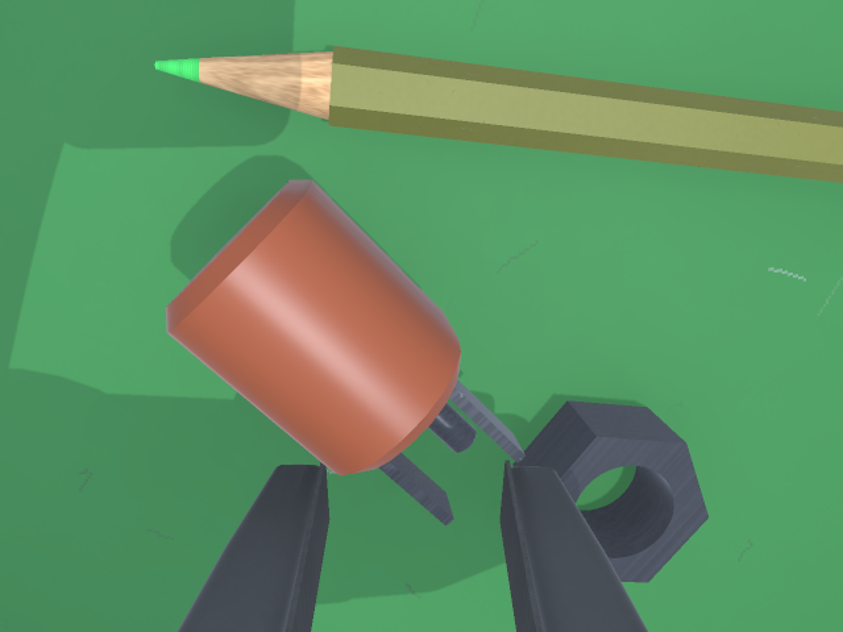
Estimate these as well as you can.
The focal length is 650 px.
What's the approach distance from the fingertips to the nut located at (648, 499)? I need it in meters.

Roughly 0.013 meters

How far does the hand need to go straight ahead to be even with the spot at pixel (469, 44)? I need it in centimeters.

Roughly 2.9 centimeters

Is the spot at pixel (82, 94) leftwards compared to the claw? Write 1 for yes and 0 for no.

1

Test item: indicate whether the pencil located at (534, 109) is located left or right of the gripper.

Right

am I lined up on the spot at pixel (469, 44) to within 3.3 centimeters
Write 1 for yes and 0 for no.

0

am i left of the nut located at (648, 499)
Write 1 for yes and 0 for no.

1

